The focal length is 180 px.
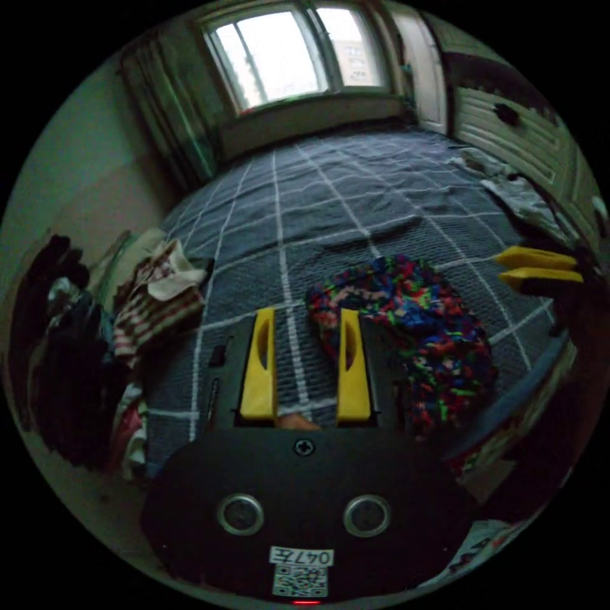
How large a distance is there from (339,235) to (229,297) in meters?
0.322

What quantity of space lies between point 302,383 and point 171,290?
1.255ft

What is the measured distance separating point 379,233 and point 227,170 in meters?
1.828

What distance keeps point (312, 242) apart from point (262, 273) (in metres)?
0.153

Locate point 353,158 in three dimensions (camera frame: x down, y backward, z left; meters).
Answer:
(-0.888, -0.802, -0.269)

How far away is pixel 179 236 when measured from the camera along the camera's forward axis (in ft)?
2.503

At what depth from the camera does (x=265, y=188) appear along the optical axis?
752 mm

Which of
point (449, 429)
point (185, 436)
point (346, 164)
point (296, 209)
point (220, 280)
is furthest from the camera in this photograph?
point (346, 164)

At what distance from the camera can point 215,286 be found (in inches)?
17.89

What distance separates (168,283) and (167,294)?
0.035 m

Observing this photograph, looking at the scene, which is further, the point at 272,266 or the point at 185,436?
the point at 272,266

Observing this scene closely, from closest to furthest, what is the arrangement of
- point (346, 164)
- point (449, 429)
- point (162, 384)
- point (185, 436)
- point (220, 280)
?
point (449, 429) → point (185, 436) → point (162, 384) → point (220, 280) → point (346, 164)

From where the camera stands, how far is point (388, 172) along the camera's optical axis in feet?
2.091

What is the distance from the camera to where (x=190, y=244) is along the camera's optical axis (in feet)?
2.121

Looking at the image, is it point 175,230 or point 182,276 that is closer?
point 182,276

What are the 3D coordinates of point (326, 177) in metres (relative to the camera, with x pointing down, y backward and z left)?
(-0.598, -0.674, -0.087)

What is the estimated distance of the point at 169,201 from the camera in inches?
51.10

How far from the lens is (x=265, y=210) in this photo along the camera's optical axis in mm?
604

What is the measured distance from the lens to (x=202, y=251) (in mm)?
581

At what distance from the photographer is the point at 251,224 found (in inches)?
22.55

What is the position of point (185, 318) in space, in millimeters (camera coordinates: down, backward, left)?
(18, -372, 294)

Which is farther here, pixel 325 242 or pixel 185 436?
pixel 325 242

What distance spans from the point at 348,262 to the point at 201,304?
364 mm
